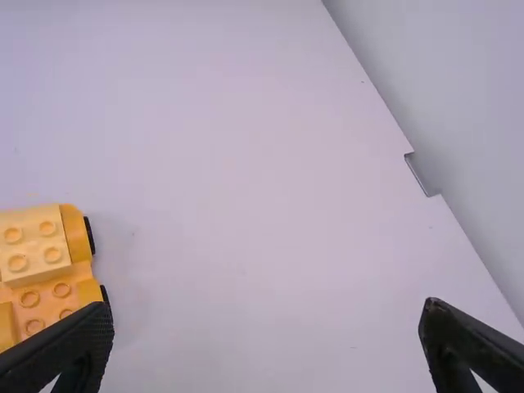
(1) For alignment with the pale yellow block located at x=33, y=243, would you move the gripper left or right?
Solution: Should be left.
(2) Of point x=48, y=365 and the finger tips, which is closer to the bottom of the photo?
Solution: Point x=48, y=365 is closer to the bottom edge than the finger tips.
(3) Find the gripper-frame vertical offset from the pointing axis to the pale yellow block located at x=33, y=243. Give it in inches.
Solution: Move 1.0 in down.
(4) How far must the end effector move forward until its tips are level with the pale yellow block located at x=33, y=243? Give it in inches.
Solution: 3.1 in ahead.
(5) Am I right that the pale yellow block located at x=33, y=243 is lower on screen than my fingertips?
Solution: No.
